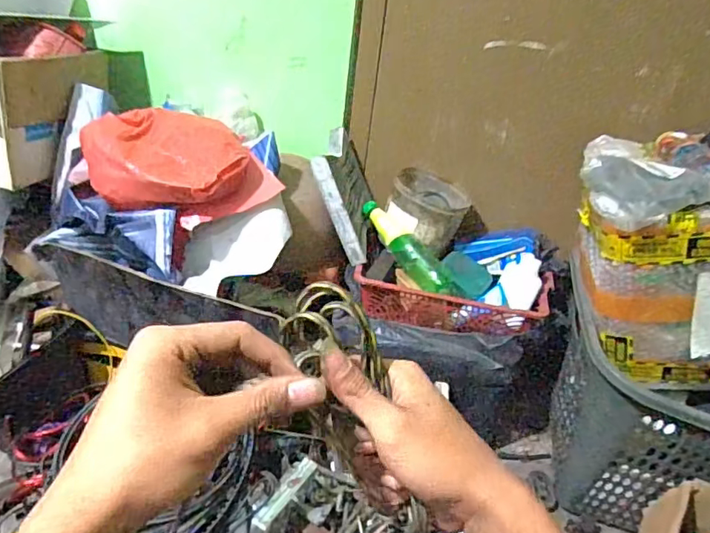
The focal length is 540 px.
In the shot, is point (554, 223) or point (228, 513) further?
point (554, 223)

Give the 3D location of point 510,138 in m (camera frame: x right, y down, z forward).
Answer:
(0.287, -0.237, 0.998)

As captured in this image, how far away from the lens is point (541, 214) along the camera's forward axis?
3.328 feet

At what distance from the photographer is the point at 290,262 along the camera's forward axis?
90.9 cm

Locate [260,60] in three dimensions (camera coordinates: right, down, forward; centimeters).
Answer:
(-17.2, -37.7, 98.7)

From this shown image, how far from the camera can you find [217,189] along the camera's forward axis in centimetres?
75.7

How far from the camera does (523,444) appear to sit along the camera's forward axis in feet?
3.42

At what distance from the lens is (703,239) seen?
69.1 centimetres

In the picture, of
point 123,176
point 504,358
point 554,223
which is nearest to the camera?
point 123,176

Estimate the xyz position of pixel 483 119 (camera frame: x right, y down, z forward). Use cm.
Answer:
(23.8, -27.2, 100.2)

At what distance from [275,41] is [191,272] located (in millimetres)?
446

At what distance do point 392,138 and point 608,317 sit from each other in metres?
0.50

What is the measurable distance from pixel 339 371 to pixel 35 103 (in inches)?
28.62

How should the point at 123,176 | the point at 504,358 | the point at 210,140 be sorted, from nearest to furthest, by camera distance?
1. the point at 123,176
2. the point at 210,140
3. the point at 504,358

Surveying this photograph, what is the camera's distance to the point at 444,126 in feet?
3.35

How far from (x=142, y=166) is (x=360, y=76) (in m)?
0.44

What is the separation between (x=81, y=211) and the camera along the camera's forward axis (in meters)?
0.79

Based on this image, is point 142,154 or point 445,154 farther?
point 445,154

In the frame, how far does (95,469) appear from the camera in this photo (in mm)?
247

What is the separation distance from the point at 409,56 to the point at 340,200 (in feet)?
1.01

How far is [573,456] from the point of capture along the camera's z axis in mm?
892

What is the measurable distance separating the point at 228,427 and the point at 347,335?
66.3cm

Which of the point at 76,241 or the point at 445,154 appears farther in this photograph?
the point at 445,154
